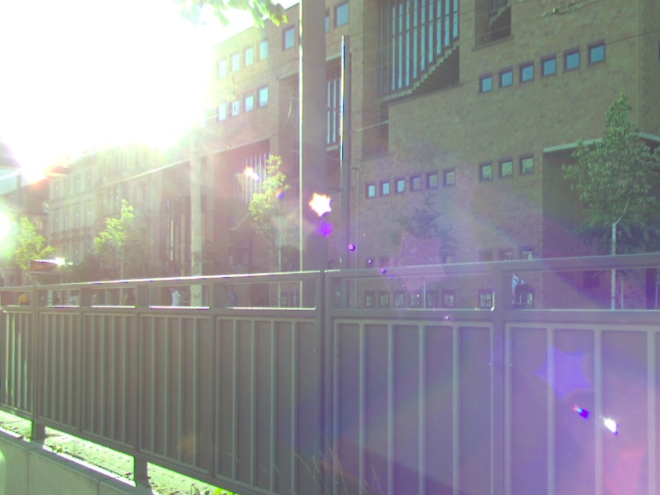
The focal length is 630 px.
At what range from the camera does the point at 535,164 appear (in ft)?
96.0

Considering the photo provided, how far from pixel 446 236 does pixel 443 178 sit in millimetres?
5466

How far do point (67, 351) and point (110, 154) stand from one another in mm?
64273

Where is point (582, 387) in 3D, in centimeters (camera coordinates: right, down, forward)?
(409, 219, 962)

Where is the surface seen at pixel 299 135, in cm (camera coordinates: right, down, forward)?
(-11, -42, 248)

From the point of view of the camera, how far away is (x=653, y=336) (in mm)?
13159

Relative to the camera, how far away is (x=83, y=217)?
70344mm

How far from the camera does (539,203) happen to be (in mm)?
28983

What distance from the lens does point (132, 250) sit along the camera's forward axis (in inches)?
1226

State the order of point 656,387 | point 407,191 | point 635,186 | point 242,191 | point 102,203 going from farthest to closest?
point 102,203
point 242,191
point 407,191
point 635,186
point 656,387

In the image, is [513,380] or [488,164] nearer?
[513,380]

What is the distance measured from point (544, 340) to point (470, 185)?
1783 centimetres

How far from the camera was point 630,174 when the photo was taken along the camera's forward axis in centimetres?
1322

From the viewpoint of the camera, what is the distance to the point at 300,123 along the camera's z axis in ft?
8.21

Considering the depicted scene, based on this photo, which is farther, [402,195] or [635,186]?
[402,195]

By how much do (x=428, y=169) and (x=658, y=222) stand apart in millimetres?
13566

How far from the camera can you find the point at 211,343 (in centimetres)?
2121

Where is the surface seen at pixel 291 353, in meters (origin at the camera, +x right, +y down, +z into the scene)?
(-1.04, 2.91, 17.82)

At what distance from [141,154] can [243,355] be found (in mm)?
47329

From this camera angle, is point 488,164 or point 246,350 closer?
point 246,350

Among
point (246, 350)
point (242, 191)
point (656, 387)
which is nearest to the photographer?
point (656, 387)

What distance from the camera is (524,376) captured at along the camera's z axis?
1114 centimetres

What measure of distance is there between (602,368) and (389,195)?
1165 inches
